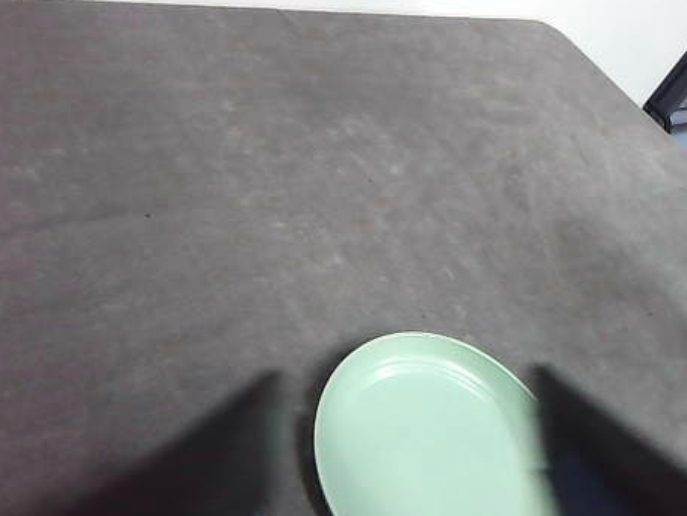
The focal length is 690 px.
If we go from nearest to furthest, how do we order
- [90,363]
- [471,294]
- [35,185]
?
[90,363] < [35,185] < [471,294]

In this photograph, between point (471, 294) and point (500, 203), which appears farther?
point (500, 203)

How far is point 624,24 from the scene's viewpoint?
1.22 metres

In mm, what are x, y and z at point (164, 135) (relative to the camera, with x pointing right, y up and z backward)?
(-157, 108, -618)

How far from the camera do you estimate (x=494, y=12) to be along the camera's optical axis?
3.387 ft

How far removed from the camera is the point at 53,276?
0.49 meters

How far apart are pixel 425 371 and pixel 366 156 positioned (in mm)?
260

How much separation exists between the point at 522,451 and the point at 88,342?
0.32 metres

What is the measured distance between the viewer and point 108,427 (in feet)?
1.43

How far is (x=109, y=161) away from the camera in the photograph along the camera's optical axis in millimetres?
576

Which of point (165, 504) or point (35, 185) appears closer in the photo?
point (165, 504)

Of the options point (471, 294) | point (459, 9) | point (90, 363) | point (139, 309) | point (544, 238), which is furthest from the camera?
point (459, 9)

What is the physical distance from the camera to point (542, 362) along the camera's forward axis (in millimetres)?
602

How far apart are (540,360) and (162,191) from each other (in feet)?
1.16

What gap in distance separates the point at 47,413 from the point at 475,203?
452 mm

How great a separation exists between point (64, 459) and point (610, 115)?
85.8cm

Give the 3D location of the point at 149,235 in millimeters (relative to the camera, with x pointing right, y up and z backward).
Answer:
(-147, 18, -541)

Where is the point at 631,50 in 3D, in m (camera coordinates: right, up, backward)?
(0.572, 0.413, -1.307)

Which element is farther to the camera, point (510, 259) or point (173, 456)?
point (510, 259)

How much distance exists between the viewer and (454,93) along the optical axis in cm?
85.7

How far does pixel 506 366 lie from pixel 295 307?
18.8 centimetres

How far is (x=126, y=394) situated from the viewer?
1.486ft

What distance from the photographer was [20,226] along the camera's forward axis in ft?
1.66
